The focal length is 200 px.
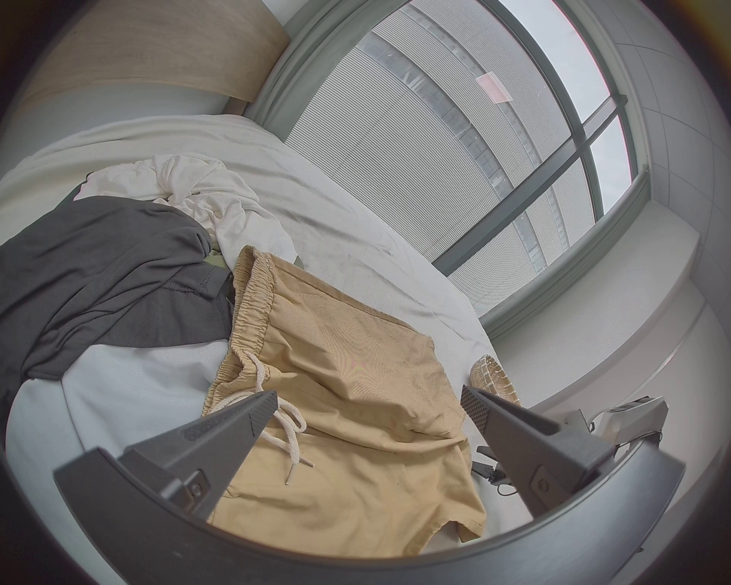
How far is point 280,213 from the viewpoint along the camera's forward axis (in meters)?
0.39

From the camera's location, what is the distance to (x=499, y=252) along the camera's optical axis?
130.7cm

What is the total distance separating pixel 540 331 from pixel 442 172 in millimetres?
1643

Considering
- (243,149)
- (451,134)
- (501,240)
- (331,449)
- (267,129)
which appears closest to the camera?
(331,449)

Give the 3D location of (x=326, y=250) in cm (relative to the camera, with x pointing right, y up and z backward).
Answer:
(-8.6, 9.7, -43.7)

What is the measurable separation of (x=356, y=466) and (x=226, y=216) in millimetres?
360

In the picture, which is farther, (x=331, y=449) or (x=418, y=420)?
(x=418, y=420)

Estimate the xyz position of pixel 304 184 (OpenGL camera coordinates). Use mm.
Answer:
(-203, 364, -599)

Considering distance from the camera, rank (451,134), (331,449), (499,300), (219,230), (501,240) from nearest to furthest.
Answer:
(331,449)
(219,230)
(451,134)
(501,240)
(499,300)

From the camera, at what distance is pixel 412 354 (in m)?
0.41

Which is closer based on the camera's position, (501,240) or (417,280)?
(417,280)

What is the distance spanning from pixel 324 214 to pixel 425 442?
0.59 metres

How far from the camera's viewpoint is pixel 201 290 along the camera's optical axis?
6.21 inches

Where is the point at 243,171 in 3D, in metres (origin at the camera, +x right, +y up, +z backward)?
(-0.298, 0.296, -0.388)

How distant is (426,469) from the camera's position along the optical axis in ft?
0.76

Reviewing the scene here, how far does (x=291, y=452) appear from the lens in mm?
141

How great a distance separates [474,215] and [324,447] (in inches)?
60.73

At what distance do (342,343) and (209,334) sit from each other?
0.578 ft

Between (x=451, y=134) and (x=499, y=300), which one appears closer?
(x=451, y=134)

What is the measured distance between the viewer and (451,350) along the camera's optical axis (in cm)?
57.1

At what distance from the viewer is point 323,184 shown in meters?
0.77

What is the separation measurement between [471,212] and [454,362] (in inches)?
45.51

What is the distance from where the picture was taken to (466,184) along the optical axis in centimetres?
111.0
